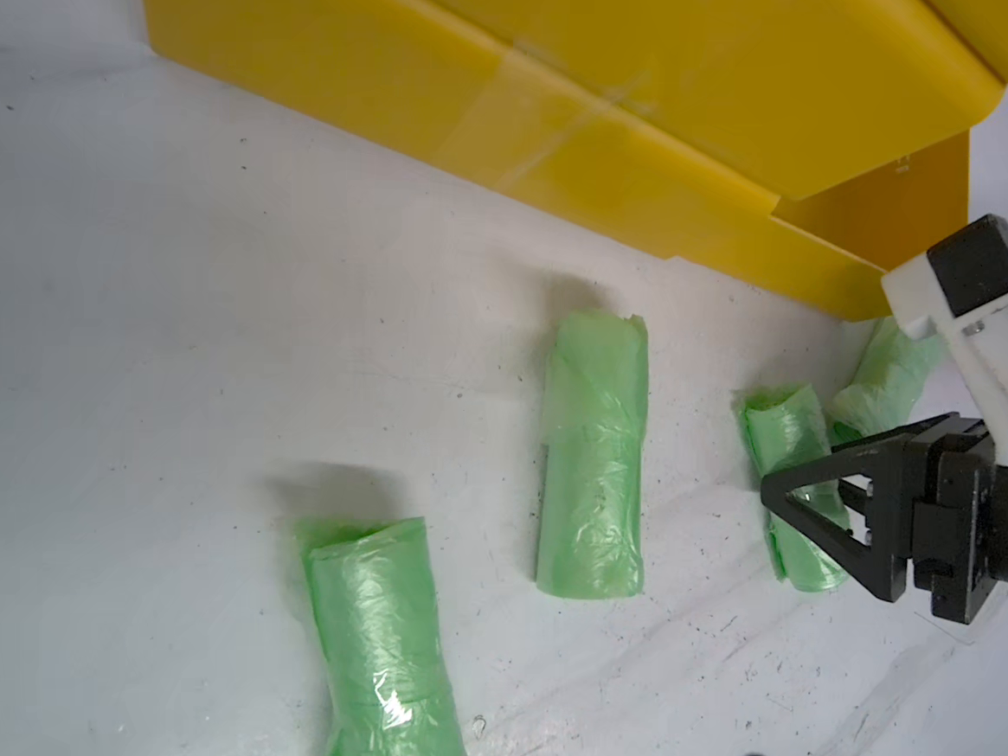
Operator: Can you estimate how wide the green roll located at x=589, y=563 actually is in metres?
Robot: 0.038
